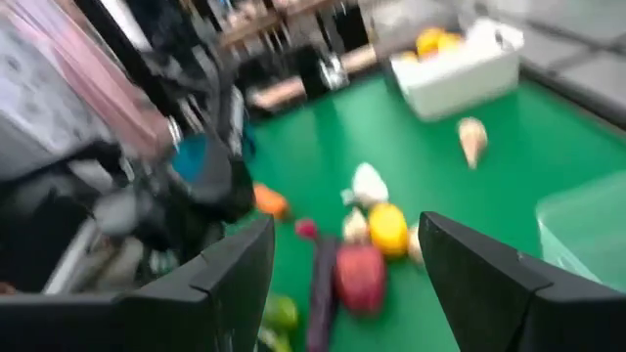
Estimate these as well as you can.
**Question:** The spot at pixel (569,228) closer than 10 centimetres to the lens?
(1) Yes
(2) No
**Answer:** 2

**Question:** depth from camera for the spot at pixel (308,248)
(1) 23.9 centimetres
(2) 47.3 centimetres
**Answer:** 2

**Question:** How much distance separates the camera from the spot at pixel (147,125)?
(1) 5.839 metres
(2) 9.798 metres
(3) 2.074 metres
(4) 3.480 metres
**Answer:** 4

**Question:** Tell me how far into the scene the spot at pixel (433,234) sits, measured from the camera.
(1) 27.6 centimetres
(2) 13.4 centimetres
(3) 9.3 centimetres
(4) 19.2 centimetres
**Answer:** 3

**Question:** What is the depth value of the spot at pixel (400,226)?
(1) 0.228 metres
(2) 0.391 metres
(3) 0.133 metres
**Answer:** 2

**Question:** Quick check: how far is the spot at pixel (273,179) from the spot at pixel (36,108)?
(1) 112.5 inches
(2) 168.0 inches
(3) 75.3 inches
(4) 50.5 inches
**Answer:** 1

